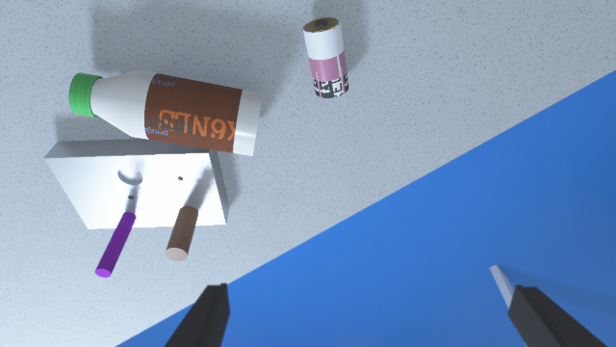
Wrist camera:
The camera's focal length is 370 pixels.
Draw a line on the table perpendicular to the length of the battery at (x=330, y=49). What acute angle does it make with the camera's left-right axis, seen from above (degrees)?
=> 9 deg
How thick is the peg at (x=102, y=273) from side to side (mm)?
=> 13 mm
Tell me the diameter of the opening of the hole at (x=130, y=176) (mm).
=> 21 mm
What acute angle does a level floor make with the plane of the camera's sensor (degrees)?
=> 40 deg
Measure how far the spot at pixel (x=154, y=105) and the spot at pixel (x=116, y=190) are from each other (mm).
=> 119 mm
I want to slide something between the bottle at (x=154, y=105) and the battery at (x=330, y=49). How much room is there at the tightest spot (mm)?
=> 39 mm
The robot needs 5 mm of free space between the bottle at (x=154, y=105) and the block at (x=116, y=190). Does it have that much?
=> Yep
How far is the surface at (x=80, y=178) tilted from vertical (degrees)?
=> 90 deg
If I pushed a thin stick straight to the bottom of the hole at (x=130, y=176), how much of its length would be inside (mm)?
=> 4 mm
